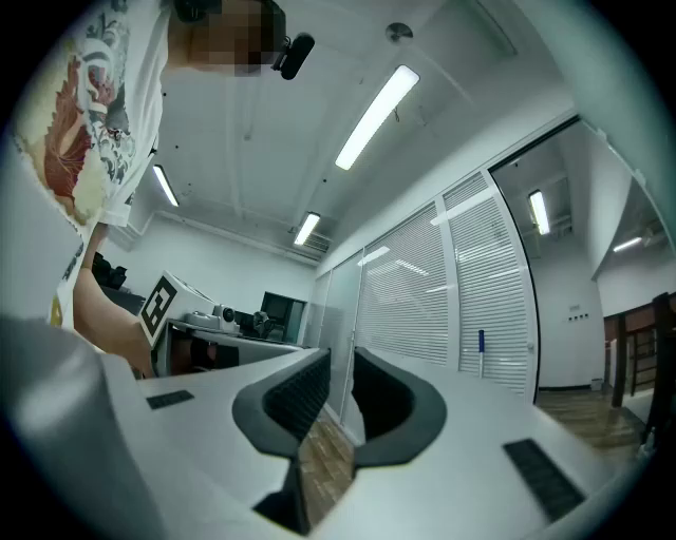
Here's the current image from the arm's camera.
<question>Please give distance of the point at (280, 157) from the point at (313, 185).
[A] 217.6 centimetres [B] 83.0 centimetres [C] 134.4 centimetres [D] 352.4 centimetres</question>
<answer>B</answer>
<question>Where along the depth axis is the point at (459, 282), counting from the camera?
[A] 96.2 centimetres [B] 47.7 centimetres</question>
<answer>A</answer>
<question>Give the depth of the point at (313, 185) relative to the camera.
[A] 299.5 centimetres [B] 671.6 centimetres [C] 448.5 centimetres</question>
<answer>A</answer>
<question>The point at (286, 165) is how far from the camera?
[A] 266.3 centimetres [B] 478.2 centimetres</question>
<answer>A</answer>
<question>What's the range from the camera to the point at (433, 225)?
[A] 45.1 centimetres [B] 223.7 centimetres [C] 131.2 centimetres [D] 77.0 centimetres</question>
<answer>C</answer>
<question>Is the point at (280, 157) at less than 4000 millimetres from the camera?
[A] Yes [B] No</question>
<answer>A</answer>
